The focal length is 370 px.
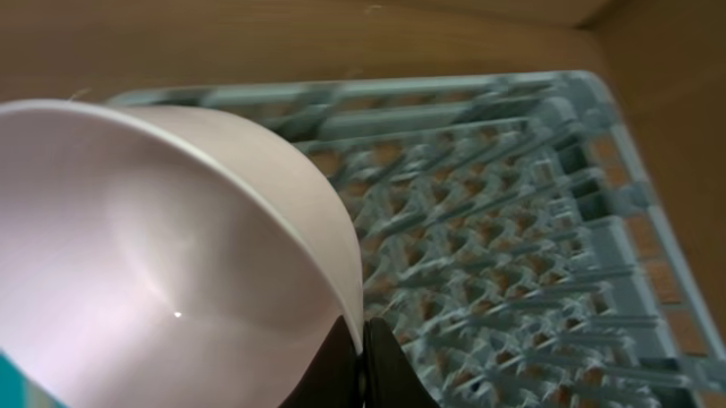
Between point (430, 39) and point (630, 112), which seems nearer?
point (430, 39)

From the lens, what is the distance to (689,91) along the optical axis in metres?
0.529

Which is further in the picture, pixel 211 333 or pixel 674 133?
pixel 674 133

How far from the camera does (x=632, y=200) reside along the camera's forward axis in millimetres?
406

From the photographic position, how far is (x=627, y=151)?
1.338 feet

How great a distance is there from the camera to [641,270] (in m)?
0.410

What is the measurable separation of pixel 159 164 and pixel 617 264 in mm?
484

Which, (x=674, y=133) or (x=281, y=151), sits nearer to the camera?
(x=281, y=151)

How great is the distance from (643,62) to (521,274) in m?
0.436

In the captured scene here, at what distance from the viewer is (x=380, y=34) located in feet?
1.471

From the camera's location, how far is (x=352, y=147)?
0.368m

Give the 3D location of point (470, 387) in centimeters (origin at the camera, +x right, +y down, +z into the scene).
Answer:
(10.4, 17.3, 34.3)

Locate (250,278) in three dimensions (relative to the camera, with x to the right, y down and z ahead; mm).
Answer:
(-44, 30, 147)

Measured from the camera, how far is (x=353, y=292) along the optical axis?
0.294ft

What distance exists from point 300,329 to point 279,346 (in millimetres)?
12

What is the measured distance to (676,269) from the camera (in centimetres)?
38.7

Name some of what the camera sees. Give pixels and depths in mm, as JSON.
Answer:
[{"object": "pinkish bowl", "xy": [160, 261], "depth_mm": 146}, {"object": "dish rack", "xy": [511, 249], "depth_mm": 411}]

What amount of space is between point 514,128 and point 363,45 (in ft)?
0.693
